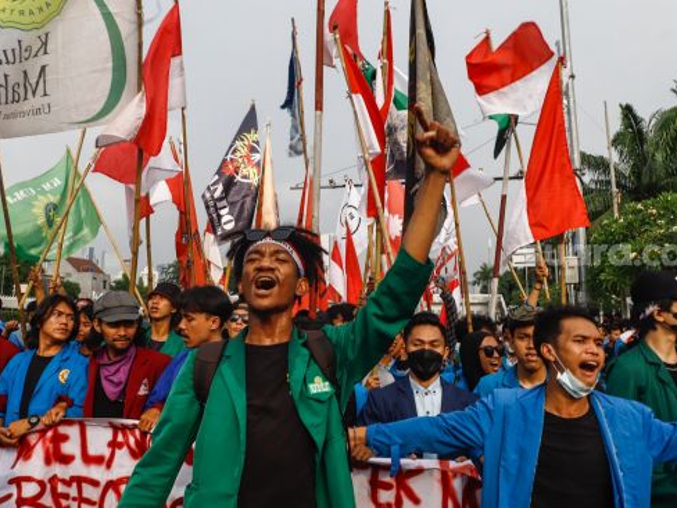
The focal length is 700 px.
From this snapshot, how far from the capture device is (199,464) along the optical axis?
220 centimetres

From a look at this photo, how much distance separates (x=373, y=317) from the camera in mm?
2286

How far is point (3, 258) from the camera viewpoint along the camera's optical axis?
64.9 metres

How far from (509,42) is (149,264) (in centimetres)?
506

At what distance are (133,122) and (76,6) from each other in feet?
3.55

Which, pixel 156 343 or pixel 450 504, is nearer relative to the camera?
pixel 450 504

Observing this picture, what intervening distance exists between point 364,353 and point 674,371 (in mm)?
2453

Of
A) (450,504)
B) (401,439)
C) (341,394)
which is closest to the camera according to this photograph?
(341,394)

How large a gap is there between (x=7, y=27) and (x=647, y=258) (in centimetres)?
1932

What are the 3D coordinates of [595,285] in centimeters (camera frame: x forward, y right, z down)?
(2692, 964, 117)

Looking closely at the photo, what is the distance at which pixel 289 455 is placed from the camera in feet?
7.25

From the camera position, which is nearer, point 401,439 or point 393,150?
point 401,439

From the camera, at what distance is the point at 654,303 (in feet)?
13.6

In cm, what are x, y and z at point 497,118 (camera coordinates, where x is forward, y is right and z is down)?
(1017, 227, -194)

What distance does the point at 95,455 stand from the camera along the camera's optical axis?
4.14 meters

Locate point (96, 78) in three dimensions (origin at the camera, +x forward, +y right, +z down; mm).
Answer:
(5793, -2048, -1486)

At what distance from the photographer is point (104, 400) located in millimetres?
4331

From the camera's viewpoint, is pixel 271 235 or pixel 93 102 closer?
pixel 271 235

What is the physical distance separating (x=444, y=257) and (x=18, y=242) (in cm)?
703

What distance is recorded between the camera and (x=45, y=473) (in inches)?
163

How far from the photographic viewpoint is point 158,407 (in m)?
4.08

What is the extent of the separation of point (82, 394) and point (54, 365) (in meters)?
0.25

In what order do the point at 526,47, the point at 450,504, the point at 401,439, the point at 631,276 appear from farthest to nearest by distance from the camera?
the point at 631,276
the point at 526,47
the point at 450,504
the point at 401,439
